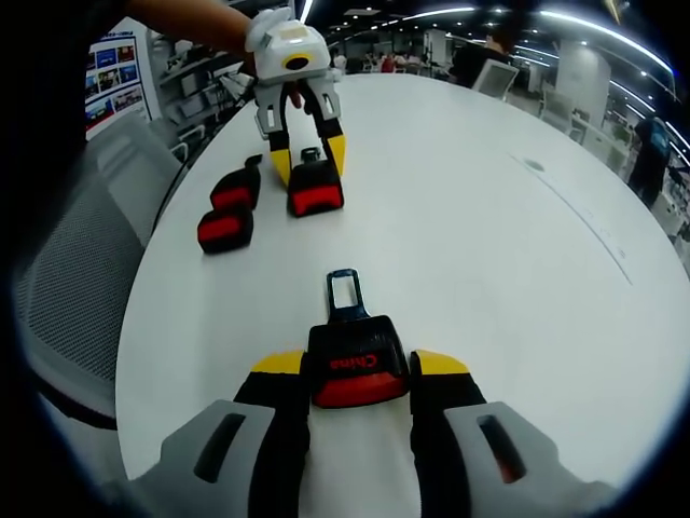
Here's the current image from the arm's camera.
The surface at <384, 276> is how far from the camera? Answer: ~161 millimetres.
Which is closest to the camera between the surface at <466, 294> and the surface at <301, 356>? Answer: The surface at <301, 356>.
How far is it from the surface at <453, 289> over to the surface at <384, 276>? Answer: ~51 millimetres.
Please tell me whether the surface at <406, 127> or the surface at <361, 431> is farther from the camera. Answer: The surface at <406, 127>.
